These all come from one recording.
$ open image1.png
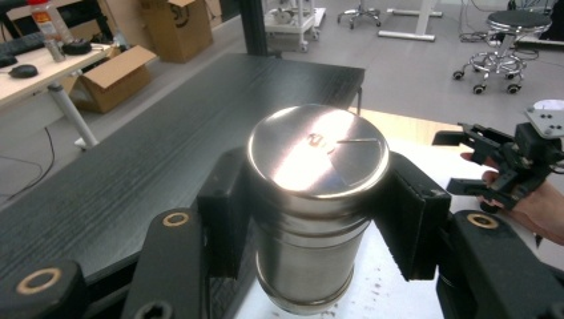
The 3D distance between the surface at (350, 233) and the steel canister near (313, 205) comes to 2 centimetres.
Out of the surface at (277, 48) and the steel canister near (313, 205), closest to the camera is the steel canister near (313, 205).
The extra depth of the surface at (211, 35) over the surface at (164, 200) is 262 centimetres.
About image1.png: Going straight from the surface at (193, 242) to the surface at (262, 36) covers 146 centimetres.
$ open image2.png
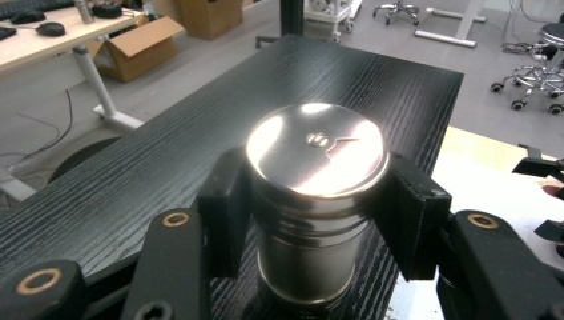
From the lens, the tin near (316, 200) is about 7 centimetres away.
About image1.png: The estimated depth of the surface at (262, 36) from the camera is 138 centimetres.
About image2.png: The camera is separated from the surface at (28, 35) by 99 centimetres.
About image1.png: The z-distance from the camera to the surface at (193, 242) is 6 centimetres.
